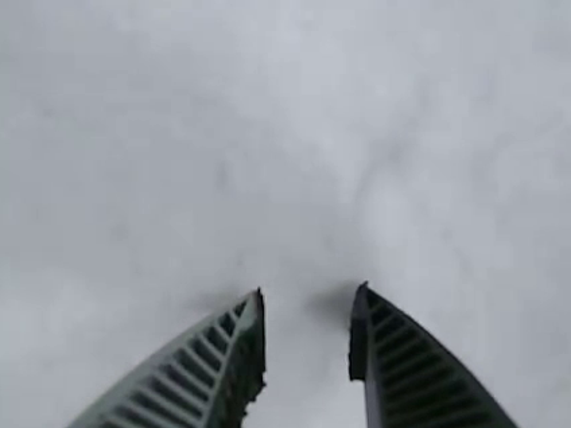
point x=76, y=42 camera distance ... 114 mm
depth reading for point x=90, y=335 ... 130 mm
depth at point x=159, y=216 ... 122 mm
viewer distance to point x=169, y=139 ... 118 mm
